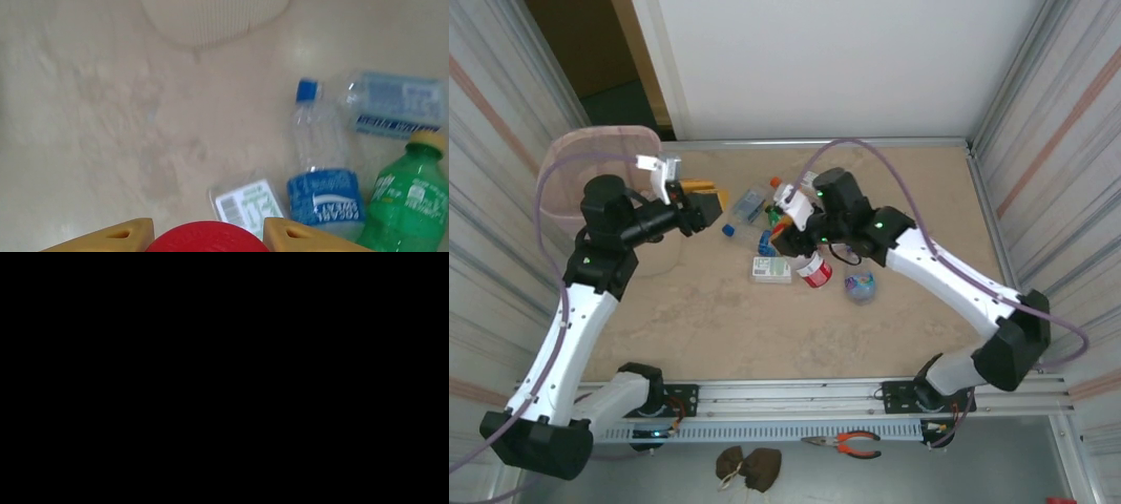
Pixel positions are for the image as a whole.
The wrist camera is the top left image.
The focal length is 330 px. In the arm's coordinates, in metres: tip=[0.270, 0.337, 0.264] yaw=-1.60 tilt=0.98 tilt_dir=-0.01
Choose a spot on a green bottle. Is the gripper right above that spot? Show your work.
Green bottle: at (407, 205)
Where the gripper would land: (209, 234)
Error right in the image ≈ 0.162 m
Error up in the image ≈ 0.053 m
Image right, in the arm's axes = (cos(yaw), sin(yaw)) = (cos(-1.60), sin(-1.60)) = (-0.029, -1.000)
Image up, in the arm's axes = (-sin(yaw), cos(yaw)) = (1.000, -0.029)
Move = error right × image right + error up × image up = 0.162 × (-0.029, -1.000) + 0.053 × (1.000, -0.029) = (0.048, -0.164) m
New position = tip + move = (0.270, 0.337) + (0.048, -0.164) = (0.318, 0.173) m
Length of the move = √(0.048² + (-0.164)²) = 0.171 m
Lined up (within 0.02 m)? 0.171 ≥ 0.02, so no
